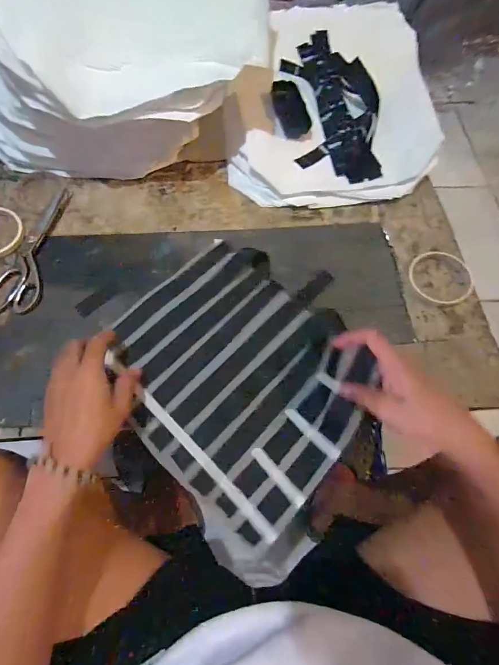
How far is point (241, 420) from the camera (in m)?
0.425
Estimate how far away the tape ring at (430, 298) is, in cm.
51.2
